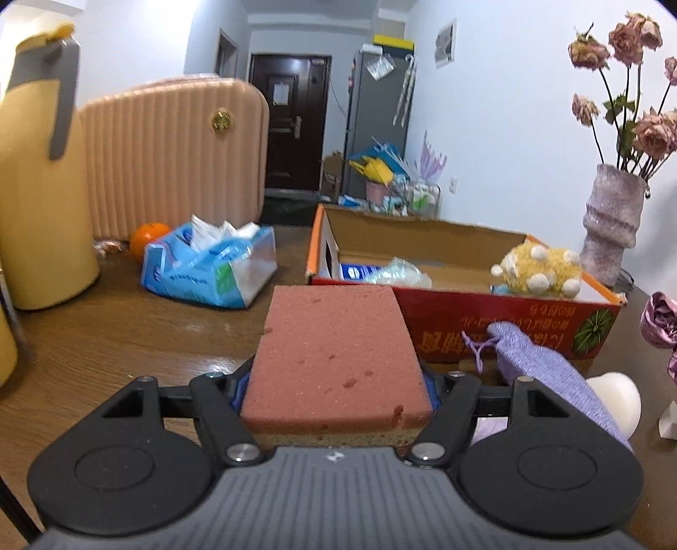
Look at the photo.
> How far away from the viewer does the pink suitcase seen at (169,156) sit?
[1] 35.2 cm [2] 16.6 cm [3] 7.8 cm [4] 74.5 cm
1
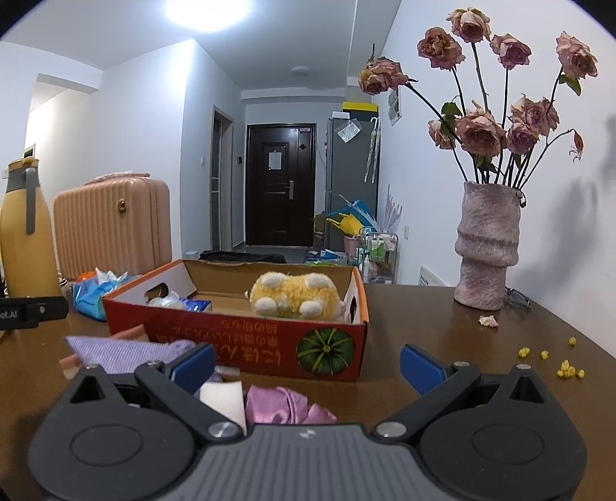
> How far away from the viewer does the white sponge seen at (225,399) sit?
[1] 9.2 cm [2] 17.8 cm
2
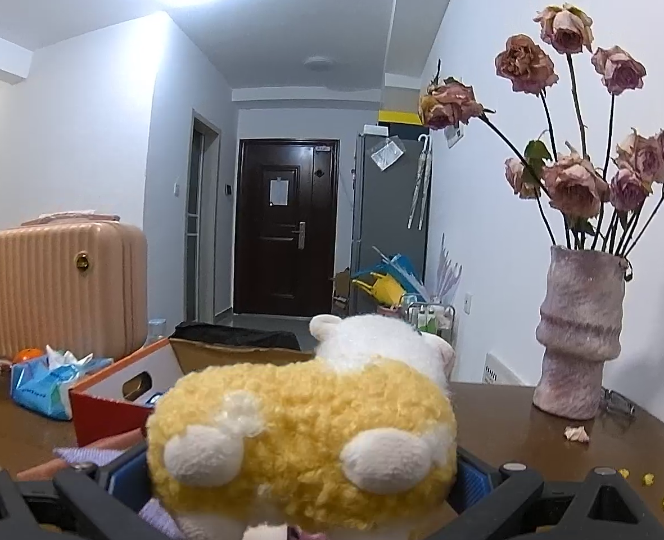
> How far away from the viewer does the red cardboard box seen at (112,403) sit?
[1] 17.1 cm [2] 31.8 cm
2
